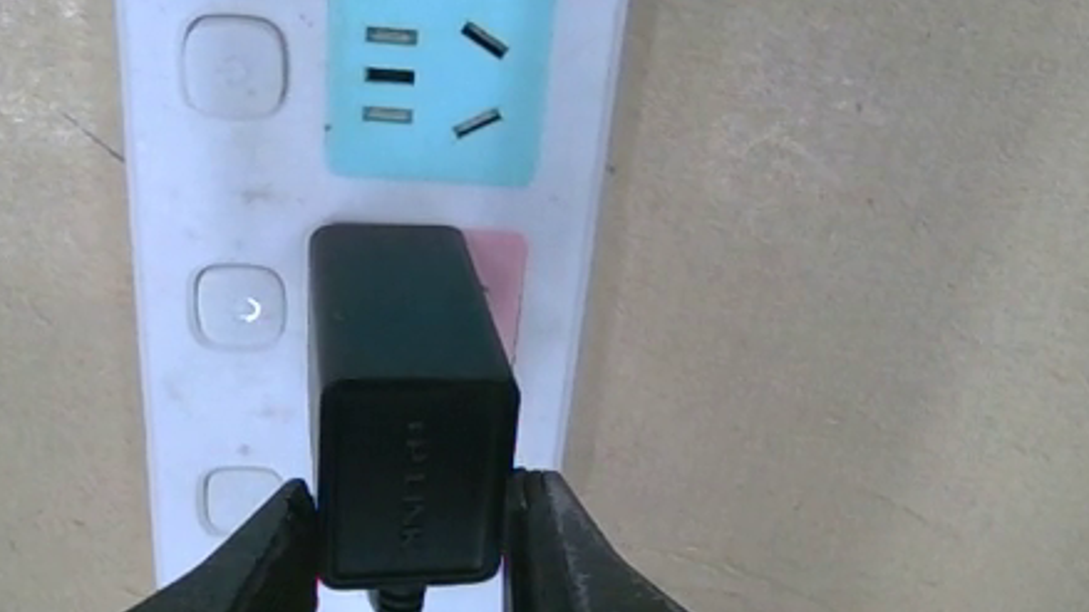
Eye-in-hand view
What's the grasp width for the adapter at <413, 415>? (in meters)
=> About 0.026 meters.
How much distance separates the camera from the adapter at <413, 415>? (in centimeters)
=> About 13.6 centimeters.
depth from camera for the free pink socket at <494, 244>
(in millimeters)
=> About 179 millimeters.
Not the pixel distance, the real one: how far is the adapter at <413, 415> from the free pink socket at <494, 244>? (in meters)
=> About 0.050 meters.
